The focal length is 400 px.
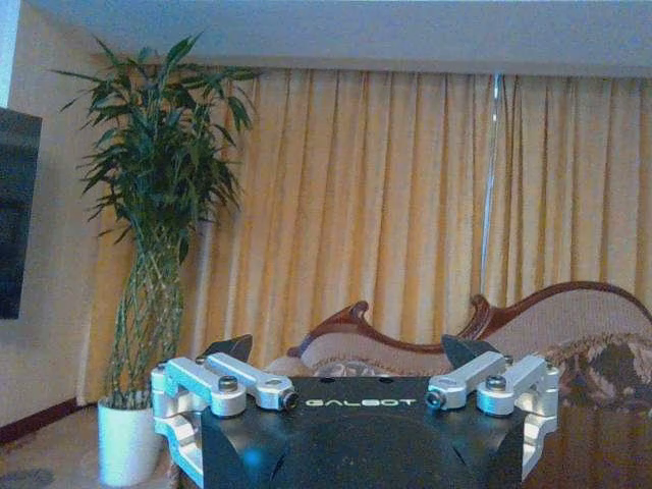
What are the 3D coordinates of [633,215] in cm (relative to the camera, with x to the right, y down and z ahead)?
(183.6, -20.8, 239.1)

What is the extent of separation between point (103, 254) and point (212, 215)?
0.796 m

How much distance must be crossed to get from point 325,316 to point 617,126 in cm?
214.4

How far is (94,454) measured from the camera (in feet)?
6.696

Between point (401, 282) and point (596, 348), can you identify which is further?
point (401, 282)

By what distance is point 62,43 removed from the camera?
226.7 cm

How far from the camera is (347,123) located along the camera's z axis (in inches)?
102.09

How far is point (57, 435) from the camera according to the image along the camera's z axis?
7.344ft

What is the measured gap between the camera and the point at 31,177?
6.069ft

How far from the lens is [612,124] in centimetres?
244.7

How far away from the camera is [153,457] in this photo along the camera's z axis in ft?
6.195

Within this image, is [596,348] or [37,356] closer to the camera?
[596,348]

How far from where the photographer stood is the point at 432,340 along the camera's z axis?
244.0 cm

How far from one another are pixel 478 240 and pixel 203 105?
1.749m

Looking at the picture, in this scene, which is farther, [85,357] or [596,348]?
[85,357]

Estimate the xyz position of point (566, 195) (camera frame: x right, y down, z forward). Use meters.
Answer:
(1.468, -0.337, 2.446)

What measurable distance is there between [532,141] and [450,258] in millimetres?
902

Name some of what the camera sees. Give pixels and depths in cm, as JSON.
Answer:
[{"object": "potted plant", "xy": [143, 305], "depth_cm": 193.1}]
